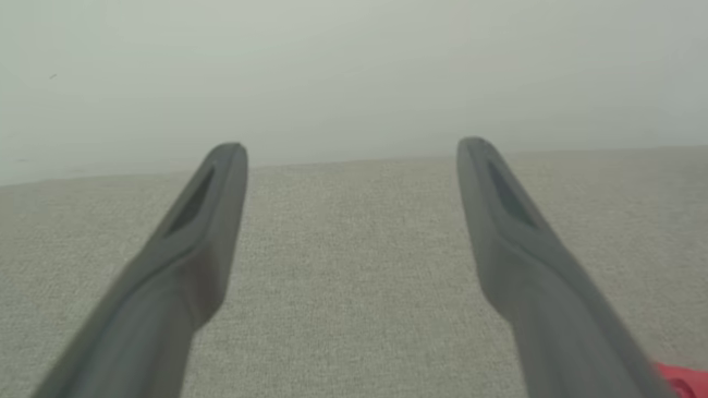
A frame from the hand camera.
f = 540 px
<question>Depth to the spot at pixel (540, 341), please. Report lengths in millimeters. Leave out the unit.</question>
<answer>71</answer>
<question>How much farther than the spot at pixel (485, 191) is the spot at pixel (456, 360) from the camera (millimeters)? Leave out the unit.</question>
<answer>208</answer>
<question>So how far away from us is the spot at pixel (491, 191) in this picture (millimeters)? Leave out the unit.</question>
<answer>90</answer>
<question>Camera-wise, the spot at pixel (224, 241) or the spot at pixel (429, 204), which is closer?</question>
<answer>spot at pixel (224, 241)</answer>
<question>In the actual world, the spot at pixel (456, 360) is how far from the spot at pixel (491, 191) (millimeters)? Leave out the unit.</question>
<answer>227</answer>
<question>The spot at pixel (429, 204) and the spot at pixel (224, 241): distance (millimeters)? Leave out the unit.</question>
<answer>352</answer>
